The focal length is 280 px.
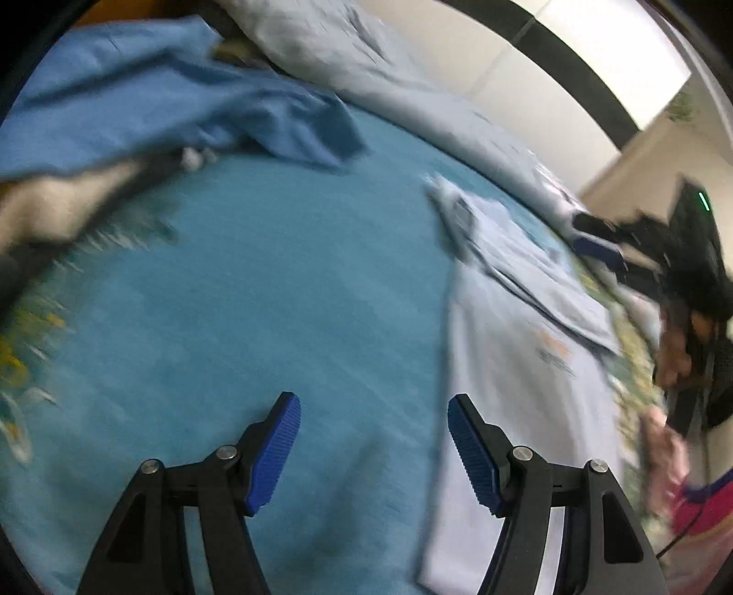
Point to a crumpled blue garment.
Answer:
(160, 105)

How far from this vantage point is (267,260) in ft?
0.55

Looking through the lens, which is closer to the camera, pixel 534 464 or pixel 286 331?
pixel 534 464

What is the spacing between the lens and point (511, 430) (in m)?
0.18

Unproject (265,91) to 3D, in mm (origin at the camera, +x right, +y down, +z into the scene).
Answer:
(-90, -198, 170)

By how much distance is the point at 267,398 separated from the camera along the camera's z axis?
12.6 cm

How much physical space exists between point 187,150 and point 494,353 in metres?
0.31

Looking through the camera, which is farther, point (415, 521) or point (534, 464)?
point (415, 521)

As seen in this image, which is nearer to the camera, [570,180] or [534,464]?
[534,464]

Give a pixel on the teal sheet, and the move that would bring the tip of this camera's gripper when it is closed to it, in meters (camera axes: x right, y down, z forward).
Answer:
[228, 298], offset (-0.079, -0.046, 0.011)

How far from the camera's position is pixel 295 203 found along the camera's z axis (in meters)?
0.20

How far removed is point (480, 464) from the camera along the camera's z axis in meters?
0.07

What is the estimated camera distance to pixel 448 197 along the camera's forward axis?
0.971 feet

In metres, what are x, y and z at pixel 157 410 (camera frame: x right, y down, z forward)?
(-0.099, 0.043, 0.097)

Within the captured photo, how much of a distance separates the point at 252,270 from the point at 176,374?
78 mm

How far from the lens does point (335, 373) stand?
5.87 inches

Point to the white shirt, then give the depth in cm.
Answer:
(517, 366), 21.6 cm

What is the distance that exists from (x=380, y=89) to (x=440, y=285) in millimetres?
413

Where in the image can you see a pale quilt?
(390, 77)

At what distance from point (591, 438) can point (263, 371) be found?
13.31 inches

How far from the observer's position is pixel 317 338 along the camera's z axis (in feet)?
0.51
